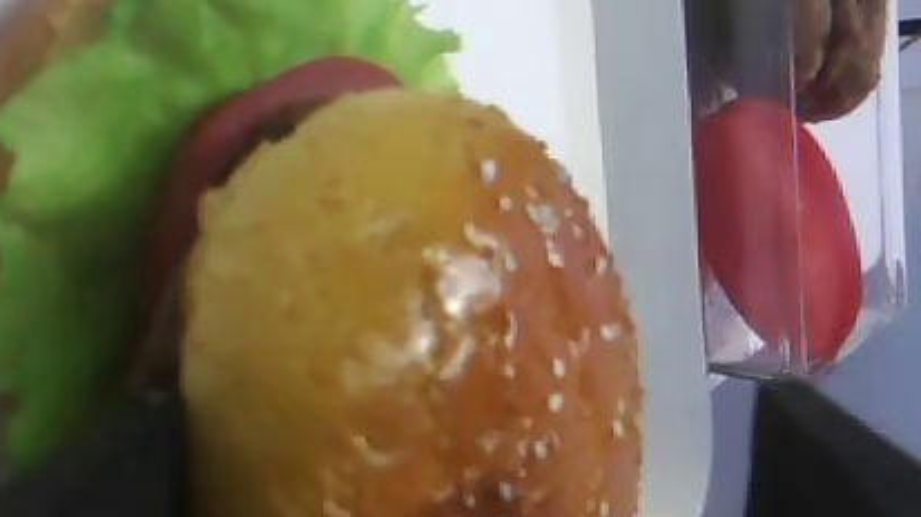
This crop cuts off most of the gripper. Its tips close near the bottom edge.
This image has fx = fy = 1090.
- Sideways and up-down adjustment to point the claw at the red slice seen at <268, 112>, in millimetres? Use signs: + is left and up.
= [+25, +35]
- How far should the end effector advance along its axis to be level with the red slice seen at <268, 112>, in millimetres?
= 36
